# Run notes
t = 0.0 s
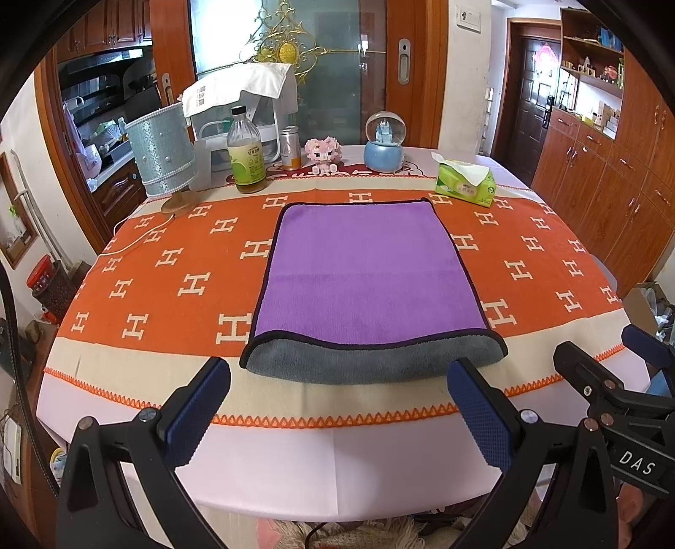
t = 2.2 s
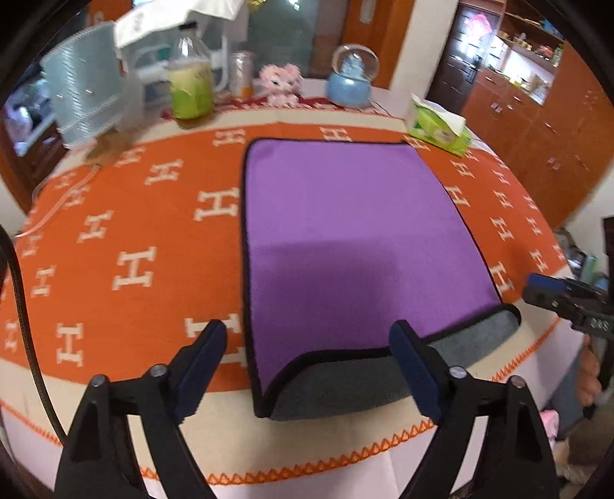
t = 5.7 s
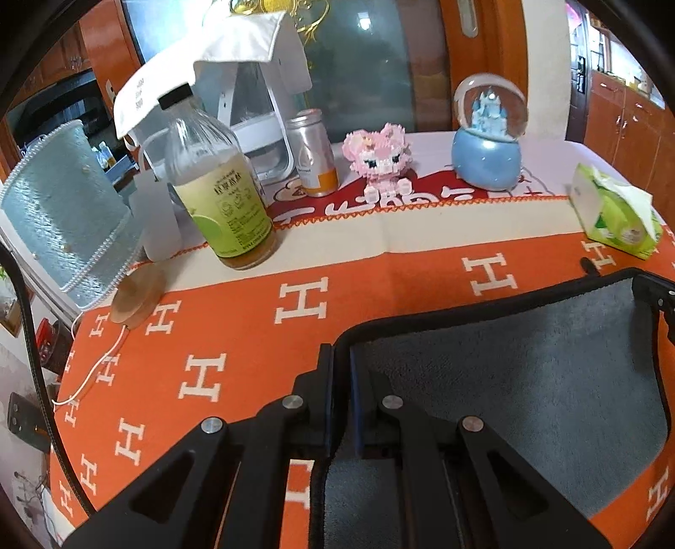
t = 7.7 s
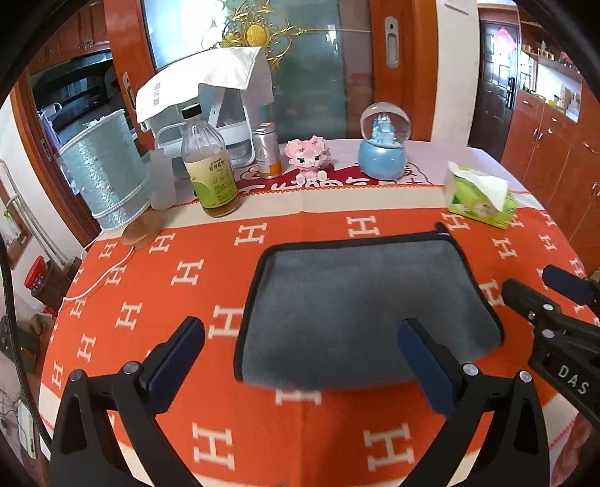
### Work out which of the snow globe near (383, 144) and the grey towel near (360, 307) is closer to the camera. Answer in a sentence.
It's the grey towel.

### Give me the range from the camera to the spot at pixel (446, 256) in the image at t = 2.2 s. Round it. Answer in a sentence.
The camera is 10 in from the spot at pixel (446, 256) in the image at t = 2.2 s.

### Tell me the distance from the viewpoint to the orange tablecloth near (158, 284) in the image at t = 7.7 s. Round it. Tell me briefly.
Around 12 in.

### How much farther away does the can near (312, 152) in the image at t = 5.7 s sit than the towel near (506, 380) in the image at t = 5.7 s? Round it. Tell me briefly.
Approximately 6 in.

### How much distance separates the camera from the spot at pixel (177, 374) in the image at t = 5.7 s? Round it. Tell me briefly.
8 in.

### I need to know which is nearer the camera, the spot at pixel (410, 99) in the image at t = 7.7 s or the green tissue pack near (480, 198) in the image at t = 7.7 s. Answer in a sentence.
The green tissue pack near (480, 198) in the image at t = 7.7 s is closest.

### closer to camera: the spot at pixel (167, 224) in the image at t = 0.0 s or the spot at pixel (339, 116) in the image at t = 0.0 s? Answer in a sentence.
The closer one is the spot at pixel (167, 224) in the image at t = 0.0 s.

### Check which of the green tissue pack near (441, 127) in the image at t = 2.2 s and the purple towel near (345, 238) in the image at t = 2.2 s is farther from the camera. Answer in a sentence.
That's the green tissue pack.

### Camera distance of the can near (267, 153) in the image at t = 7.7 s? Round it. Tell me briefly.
Estimated at 17 in.

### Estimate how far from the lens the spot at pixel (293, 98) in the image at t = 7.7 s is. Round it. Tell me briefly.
Roughly 22 in from the viewpoint.

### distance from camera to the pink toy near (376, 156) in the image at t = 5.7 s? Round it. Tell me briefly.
Estimated at 11 in.

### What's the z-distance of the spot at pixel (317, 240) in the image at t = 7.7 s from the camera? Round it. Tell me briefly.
Looks like 13 in.

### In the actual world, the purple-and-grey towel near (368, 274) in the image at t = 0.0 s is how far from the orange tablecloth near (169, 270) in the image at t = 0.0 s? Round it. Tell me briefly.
Looks like 13 in.

